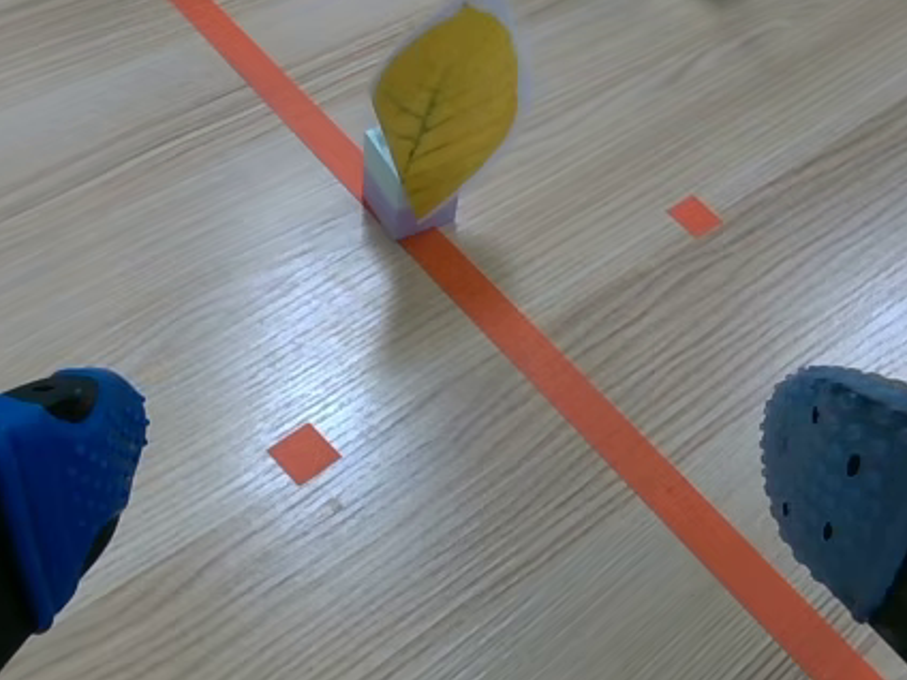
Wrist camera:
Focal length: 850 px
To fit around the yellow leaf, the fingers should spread six centimetres.
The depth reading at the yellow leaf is thirty-one centimetres.
